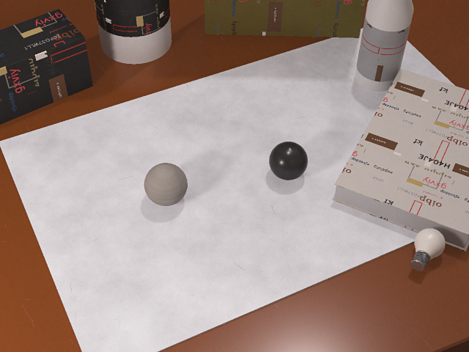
how about the bulb @ (427,248), is it farther than 89 cm from the camera
Format: JSON Answer: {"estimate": false}
Checking: how far is the ball @ (288,160) from my camera right now in centimeters? Format: JSON Answer: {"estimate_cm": 72.7}
From the spot at (15,169), how far is the bulb @ (427,248) in centimeters? Format: JSON Answer: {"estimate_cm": 42.3}
Depth to the spot at (48,4), please. Give it in centimeters. Format: JSON Answer: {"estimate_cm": 96.4}
Would you say the spot at (409,94) lies more than 40 cm from where the camera is? Format: JSON Answer: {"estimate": true}
